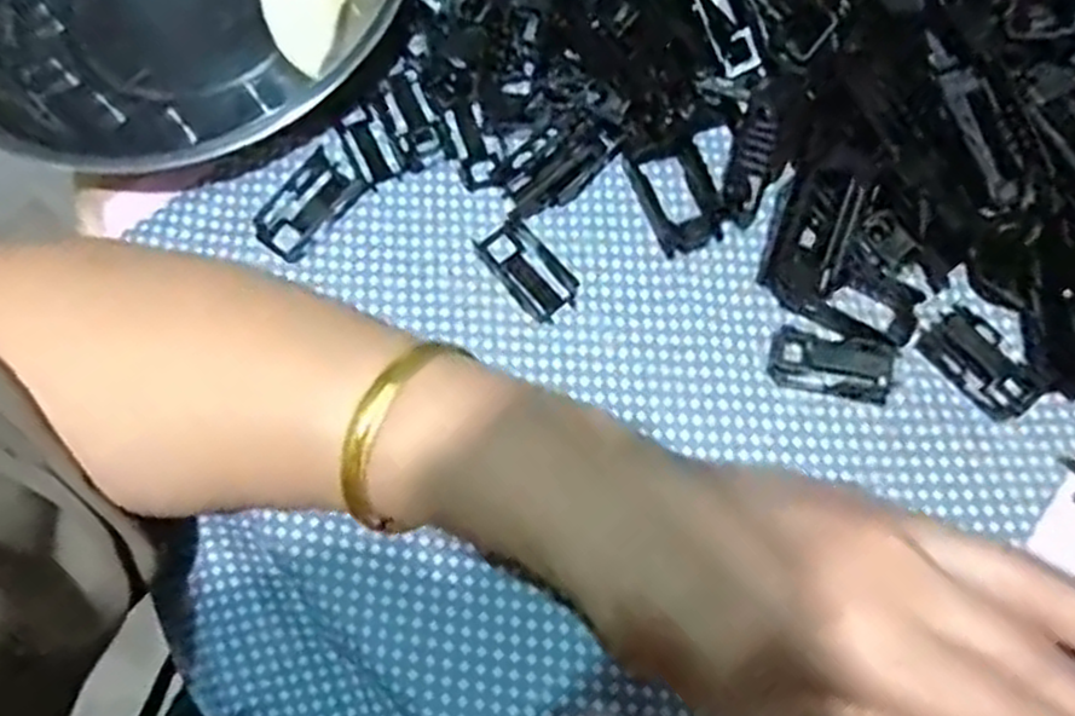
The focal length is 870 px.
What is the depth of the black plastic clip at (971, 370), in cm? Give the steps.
Edge pixels: (932, 319), (1028, 410)
Actual size ≈ 4.4 cm
Size in the image = sqrt((1028 - 932)^2 + (410 - 319)^2) = 132 px
Depth = focal length * actual size / size in the image = 870 * 4.4 / 132 = 29.0 cm
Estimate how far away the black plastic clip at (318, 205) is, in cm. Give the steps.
Edge pixels: (342, 170), (265, 247)
Actual size ≈ 3.9 cm
Size in the image = sqrt((342 - 265)^2 + (247 - 170)^2) = 109 px
Depth = focal length * actual size / size in the image = 870 * 3.9 / 109 = 31.1 cm
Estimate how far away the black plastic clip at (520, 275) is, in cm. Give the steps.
Edge pixels: (501, 225), (572, 306)
Actual size ≈ 3.8 cm
Size in the image = sqrt((572 - 501)^2 + (306 - 225)^2) = 108 px
Depth = focal length * actual size / size in the image = 870 * 3.8 / 108 = 30.6 cm
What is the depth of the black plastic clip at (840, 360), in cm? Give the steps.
Edge pixels: (768, 352), (894, 376)
Actual size ≈ 4.3 cm
Size in the image = sqrt((894 - 768)^2 + (376 - 352)^2) = 128 px
Depth = focal length * actual size / size in the image = 870 * 4.3 / 128 = 29.2 cm
